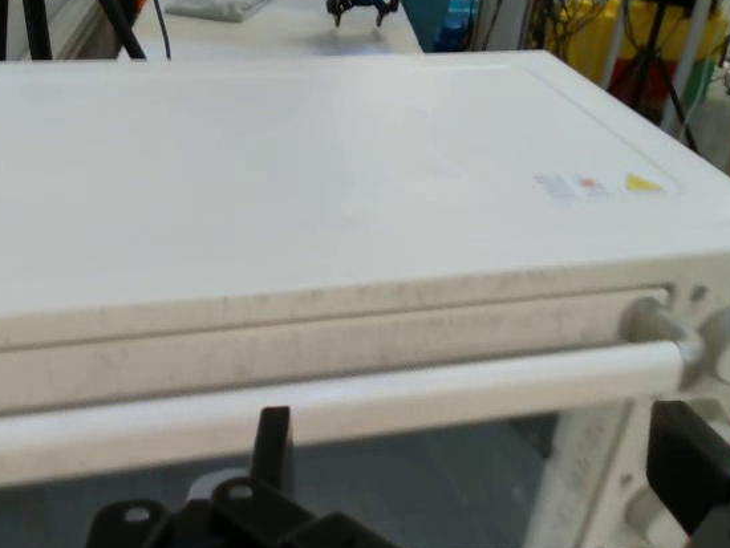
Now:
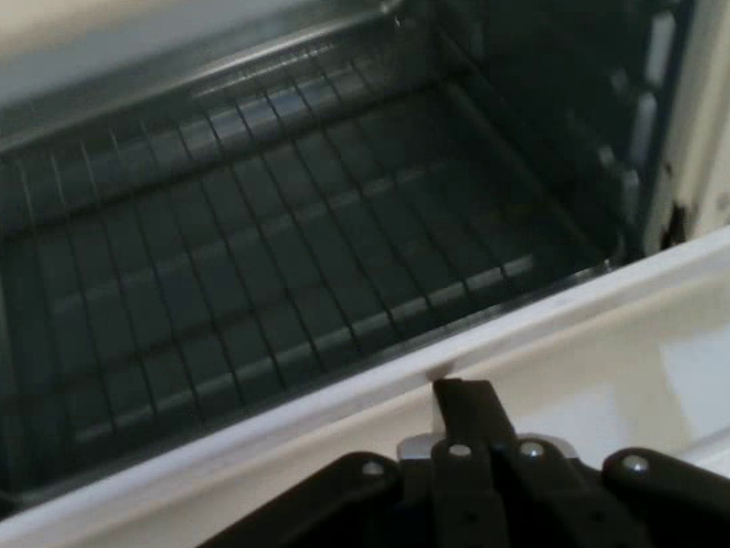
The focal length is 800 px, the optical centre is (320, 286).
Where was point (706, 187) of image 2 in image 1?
[582, 543]
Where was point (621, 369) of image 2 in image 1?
out of view
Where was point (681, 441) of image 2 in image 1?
out of view
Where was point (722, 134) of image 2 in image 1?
[595, 507]
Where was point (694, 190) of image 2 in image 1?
[573, 543]
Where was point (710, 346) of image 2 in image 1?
out of view
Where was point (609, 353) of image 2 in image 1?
out of view
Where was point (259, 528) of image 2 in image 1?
on the gripper
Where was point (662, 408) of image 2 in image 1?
out of view
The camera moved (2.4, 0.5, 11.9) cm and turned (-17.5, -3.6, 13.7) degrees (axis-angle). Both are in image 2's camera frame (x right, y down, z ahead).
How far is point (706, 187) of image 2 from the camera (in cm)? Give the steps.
In image 1: (582, 543)
Lens distortion: small
With the camera's turn undone = (582, 543) rotated by (17.5, 3.6, -13.7) degrees = (652, 222)
Shift in x = 652 - 706 = -54 px
Pixels from centre = 652 - 320 = 332 px
Depth = (focal length × move right - pixels from centre × move ahead) / shift = (800 × 2.4 - 332 × 11.9) / (-54) = (1920 - 3950.8) / (-54) = -2030.8 / (-54) = 37.6 cm
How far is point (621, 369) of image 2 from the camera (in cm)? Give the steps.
In image 1: out of view, so can't triangulate
Depth ≈ 46.0 cm
